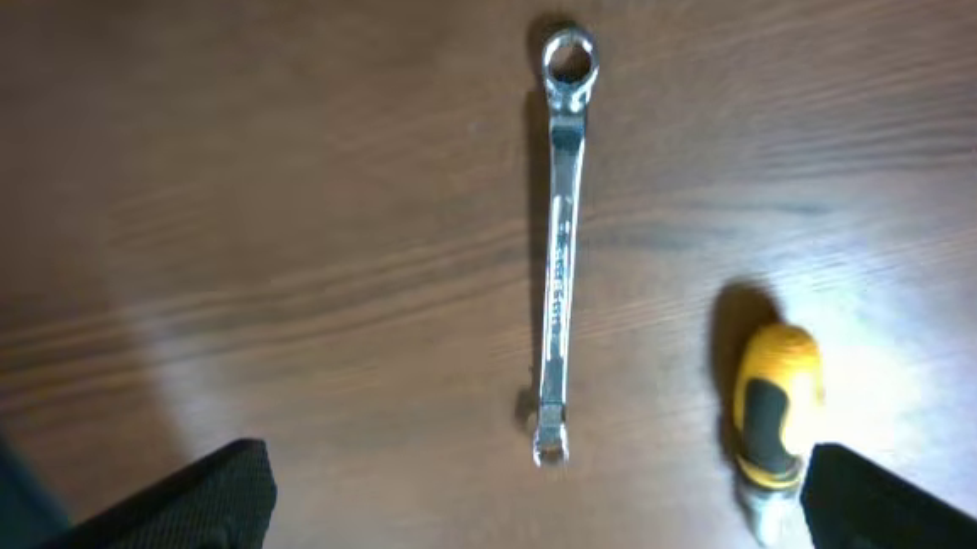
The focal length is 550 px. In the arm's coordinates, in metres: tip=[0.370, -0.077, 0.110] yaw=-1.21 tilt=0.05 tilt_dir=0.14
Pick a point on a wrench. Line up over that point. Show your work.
Wrench: pixel (557, 246)
Where the gripper would land: (534, 244)
Offset right in the picture: about 0.009 m
Offset up in the picture: about 0.000 m
Picture right, in the arm's axes = (cos(yaw), sin(yaw)) = (cos(-1.21), sin(-1.21)) = (0.353, -0.936)
Picture up, in the arm's axes = (-sin(yaw), cos(yaw)) = (0.936, 0.353)
Move = offset right * picture right + offset up * picture up = 0.009 * (0.353, -0.936) + 0.000 * (0.936, 0.353) = (0.003, -0.008) m
Goal = tip + move = (0.370, -0.077) + (0.003, -0.008) = (0.373, -0.085) m
Length of the move = sqrt(0.003^2 + (-0.008)^2) = 0.009 m
Already lined up (within 0.02 m)? 0.009 < 0.02, so yes
